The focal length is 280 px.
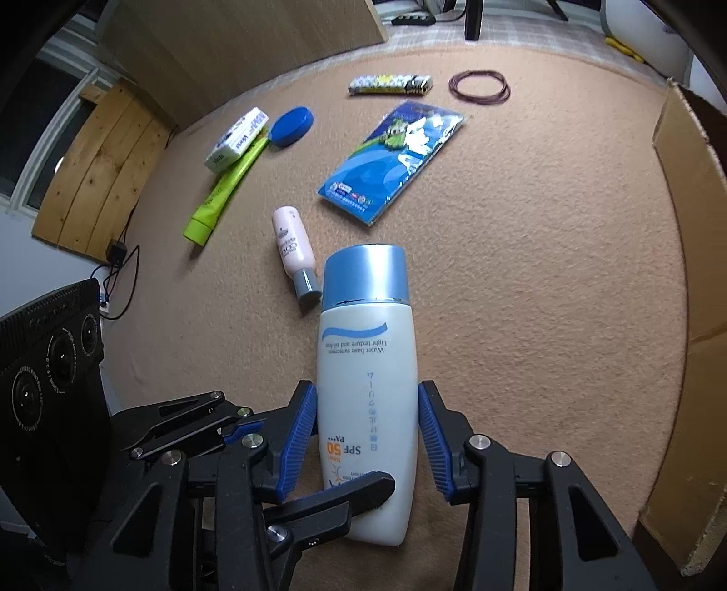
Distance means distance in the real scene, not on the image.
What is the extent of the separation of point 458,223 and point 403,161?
60 millimetres

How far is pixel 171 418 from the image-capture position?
11.2cm

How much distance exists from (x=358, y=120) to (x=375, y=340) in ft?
0.66

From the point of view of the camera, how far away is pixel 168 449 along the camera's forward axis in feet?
0.31

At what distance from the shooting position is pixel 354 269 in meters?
0.12

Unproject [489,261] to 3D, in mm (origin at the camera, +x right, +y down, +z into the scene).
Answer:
(65, -29, 136)

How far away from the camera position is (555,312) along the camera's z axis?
0.12m

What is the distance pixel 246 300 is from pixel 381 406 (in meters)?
0.15

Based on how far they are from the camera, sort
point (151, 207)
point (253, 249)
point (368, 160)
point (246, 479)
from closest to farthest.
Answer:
point (246, 479)
point (368, 160)
point (253, 249)
point (151, 207)

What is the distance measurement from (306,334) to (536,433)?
0.473ft

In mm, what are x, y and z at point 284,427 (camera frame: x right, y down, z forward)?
(-27, 38, 87)

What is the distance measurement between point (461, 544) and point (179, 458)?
5.59 inches

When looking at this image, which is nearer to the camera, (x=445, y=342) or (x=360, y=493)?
(x=360, y=493)

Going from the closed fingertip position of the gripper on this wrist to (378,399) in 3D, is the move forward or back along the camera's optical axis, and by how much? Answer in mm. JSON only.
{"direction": "back", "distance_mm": 22}

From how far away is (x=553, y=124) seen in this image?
12.8 centimetres

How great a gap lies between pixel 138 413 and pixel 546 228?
0.25 meters

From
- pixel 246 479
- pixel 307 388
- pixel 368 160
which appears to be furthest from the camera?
pixel 368 160

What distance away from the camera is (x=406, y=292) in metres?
0.13

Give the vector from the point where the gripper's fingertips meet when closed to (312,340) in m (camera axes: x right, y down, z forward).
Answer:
(-0.034, -0.021, 0.043)

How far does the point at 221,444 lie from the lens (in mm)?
115

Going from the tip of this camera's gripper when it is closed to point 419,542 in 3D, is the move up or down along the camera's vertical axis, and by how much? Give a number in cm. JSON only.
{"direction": "down", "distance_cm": 9.1}

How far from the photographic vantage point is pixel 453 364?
13.4cm

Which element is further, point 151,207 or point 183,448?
point 151,207

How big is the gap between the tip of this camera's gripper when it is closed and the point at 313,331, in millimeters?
62

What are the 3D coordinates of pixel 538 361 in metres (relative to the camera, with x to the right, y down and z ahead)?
(0.084, 0.022, 0.116)

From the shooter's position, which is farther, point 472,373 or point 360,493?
point 472,373

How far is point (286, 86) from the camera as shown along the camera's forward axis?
28.2cm
